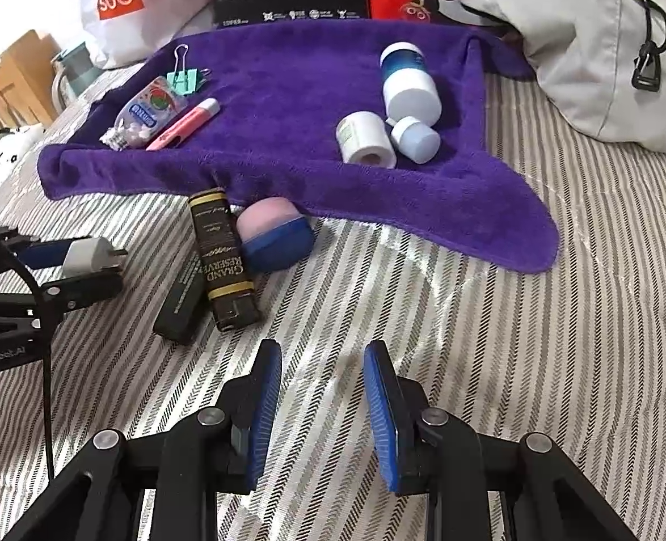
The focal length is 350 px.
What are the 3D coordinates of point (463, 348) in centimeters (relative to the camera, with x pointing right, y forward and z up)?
(5.8, 14.6, -3.5)

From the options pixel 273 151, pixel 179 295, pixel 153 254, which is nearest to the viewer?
pixel 179 295

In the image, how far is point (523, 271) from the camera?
157mm

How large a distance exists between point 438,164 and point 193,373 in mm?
179

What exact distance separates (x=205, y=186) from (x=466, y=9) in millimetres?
278

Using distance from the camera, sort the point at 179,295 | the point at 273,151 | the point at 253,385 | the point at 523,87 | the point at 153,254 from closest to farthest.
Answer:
1. the point at 253,385
2. the point at 179,295
3. the point at 153,254
4. the point at 273,151
5. the point at 523,87

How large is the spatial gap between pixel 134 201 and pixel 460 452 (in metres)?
0.253

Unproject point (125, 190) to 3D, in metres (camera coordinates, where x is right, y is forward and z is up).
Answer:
(-0.155, 0.224, 0.059)

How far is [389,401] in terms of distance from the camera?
0.284 ft

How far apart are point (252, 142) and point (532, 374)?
22.4 cm

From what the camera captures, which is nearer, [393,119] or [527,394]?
[527,394]

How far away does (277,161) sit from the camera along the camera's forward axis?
16.9 centimetres

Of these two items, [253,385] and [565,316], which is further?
[565,316]

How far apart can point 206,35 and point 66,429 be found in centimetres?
38.8

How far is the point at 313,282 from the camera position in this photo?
0.568 feet

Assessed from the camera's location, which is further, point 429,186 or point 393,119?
point 393,119

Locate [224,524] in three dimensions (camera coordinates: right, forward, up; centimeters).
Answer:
(-4.5, 11.5, -10.9)

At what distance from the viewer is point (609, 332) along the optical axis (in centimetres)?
13.6

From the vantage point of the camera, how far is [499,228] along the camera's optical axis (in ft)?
0.495

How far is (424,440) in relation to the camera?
2.93 inches

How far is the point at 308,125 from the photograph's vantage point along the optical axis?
0.759 feet

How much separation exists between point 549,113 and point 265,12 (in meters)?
0.346

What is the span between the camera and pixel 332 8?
32.0 cm
